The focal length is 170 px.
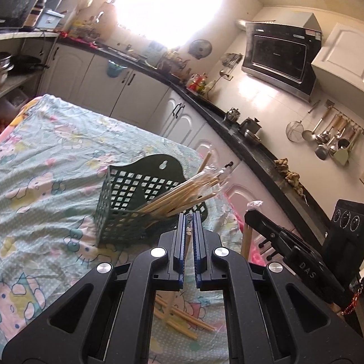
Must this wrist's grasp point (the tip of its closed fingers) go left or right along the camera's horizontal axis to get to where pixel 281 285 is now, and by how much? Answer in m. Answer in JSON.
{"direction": "right", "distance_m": 0.038}

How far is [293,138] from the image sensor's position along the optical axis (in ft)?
3.392

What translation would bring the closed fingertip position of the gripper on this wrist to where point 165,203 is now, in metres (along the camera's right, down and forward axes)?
(-0.026, -0.002, 0.110)

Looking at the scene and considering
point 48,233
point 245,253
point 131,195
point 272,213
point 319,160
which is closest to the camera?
point 245,253

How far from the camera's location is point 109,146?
0.470 m

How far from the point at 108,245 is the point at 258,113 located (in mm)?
1496

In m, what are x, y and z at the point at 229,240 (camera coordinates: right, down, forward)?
(0.134, 0.170, 0.463)

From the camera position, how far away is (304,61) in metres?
0.772

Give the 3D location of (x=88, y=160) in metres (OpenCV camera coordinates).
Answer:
(-0.232, -0.052, 0.380)

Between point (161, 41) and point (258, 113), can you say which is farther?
point (161, 41)

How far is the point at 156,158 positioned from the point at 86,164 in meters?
0.213

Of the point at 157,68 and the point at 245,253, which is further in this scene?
the point at 157,68

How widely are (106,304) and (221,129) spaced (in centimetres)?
90.7

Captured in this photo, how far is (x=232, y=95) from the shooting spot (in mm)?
1606

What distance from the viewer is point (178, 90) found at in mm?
1342

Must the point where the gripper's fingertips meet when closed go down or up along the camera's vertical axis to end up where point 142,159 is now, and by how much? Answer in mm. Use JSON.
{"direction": "up", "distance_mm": 66}

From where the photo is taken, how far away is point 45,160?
29.1cm

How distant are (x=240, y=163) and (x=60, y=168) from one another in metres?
0.693

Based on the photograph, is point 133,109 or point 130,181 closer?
point 130,181

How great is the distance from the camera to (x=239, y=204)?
716 mm

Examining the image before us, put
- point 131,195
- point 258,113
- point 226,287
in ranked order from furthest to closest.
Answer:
1. point 258,113
2. point 131,195
3. point 226,287

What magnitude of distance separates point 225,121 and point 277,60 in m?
0.751

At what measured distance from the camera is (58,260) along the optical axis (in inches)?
7.46

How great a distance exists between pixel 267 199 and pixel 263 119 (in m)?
0.960

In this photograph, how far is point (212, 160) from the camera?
89.8cm

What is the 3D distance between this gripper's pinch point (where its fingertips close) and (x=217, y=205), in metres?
0.450

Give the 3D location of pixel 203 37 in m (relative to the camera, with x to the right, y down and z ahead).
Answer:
(0.259, -1.834, 1.611)
